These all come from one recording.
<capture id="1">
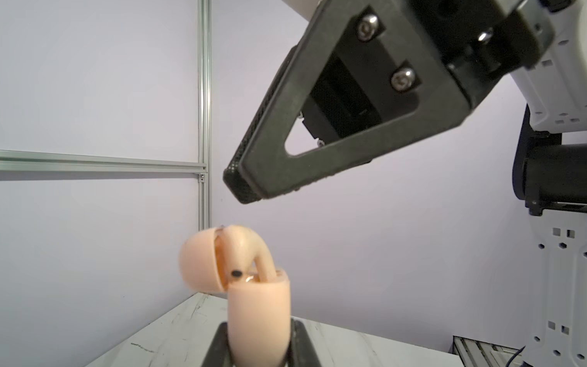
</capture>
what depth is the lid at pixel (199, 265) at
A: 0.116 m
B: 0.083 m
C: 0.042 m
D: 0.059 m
B: 0.083 m
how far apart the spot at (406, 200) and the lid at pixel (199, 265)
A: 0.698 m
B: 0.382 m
A: 0.698 m
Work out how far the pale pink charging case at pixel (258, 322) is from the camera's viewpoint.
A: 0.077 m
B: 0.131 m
A: 0.077 m
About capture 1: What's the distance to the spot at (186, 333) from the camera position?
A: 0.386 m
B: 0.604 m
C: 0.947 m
B: 0.604 m
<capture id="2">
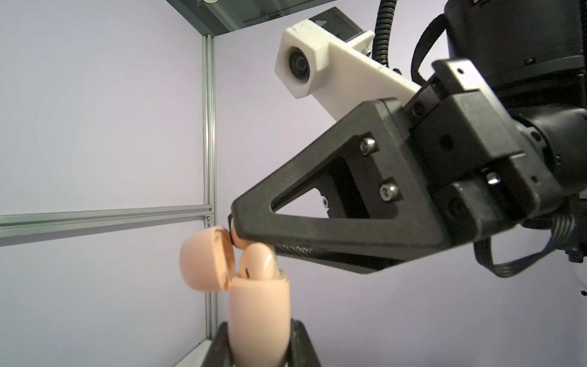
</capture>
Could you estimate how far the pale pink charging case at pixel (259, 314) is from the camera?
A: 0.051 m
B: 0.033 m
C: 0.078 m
C: 0.078 m
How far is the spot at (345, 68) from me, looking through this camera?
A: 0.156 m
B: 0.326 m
A: 0.156 m
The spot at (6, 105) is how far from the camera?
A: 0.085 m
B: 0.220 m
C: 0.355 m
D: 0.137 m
C: 0.355 m
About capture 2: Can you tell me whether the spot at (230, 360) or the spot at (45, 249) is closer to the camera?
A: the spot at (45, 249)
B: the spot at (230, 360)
B: the spot at (230, 360)
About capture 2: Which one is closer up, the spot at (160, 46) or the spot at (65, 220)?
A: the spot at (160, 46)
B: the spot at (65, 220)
B: the spot at (65, 220)
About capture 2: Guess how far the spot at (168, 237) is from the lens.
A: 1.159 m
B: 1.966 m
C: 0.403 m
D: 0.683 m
D: 0.683 m
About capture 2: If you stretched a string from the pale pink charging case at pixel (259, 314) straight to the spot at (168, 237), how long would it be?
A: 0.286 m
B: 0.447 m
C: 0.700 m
C: 0.700 m
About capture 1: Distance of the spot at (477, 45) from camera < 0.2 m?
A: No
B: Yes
B: Yes
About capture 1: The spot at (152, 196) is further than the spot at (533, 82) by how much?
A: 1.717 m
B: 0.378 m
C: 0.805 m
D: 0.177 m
B: 0.378 m
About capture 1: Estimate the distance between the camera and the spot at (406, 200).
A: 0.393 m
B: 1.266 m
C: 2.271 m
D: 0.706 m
D: 0.706 m
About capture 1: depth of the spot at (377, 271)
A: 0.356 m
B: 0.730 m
B: 0.730 m
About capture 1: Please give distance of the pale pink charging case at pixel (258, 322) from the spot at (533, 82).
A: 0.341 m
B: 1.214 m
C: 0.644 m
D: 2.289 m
A: 0.341 m
